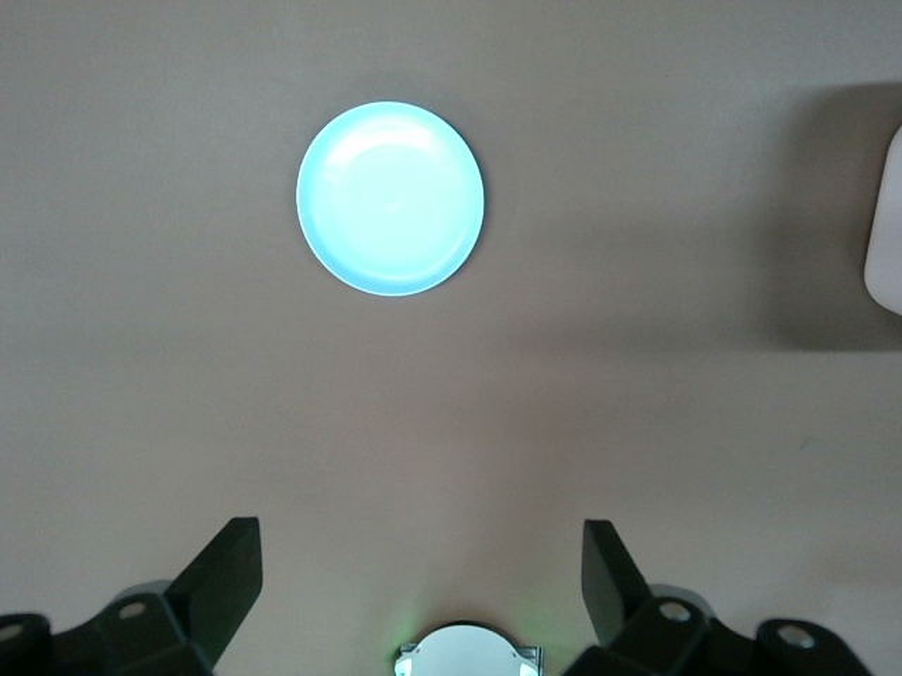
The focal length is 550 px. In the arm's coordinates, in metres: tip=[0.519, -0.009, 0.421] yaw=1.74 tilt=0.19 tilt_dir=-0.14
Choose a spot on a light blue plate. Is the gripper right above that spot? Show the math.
Light blue plate: pixel (389, 182)
Where the gripper would land: (468, 295)
Gap right in the picture ≈ -0.076 m
Gap up in the picture ≈ 0.115 m
Picture right, in the arm's axes = (cos(yaw), sin(yaw)) = (cos(1.74), sin(1.74)) = (-0.168, 0.986)
Picture up, in the arm's axes = (-sin(yaw), cos(yaw)) = (-0.986, -0.168)
Move = gap right · picture right + gap up · picture up = -0.076 · (-0.168, 0.986) + 0.115 · (-0.986, -0.168) = (-0.101, -0.094) m
New position = tip + move = (0.519, -0.009) + (-0.101, -0.094) = (0.418, -0.103) m
Length of the move = √((-0.101)² + (-0.094)²) = 0.138 m
Lined up (within 0.02 m)? 0.138 ≥ 0.02, so no
